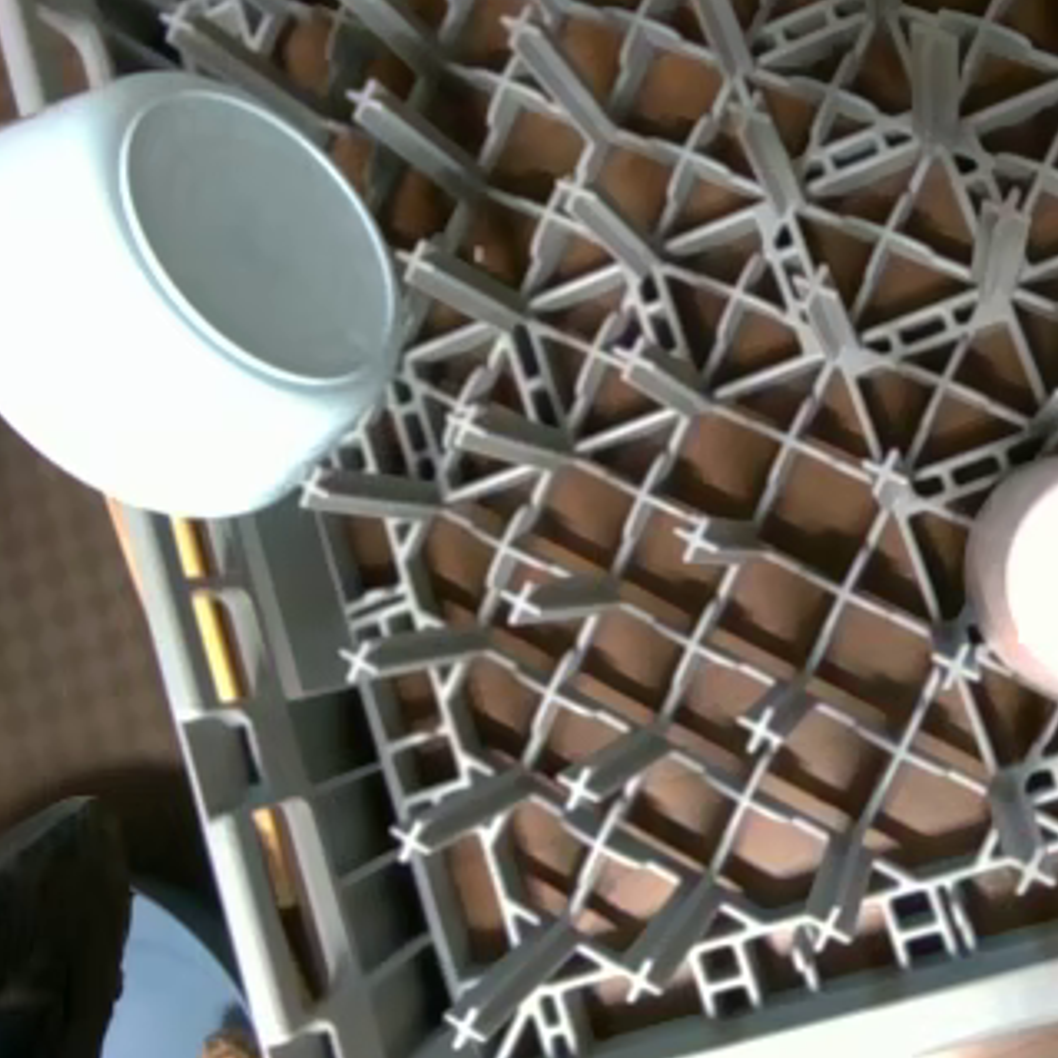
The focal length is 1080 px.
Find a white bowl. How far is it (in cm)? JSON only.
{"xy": [157, 260], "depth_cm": 24.3}
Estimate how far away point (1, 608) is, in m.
0.447
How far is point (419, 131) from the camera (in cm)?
34.7
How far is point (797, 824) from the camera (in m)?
0.356
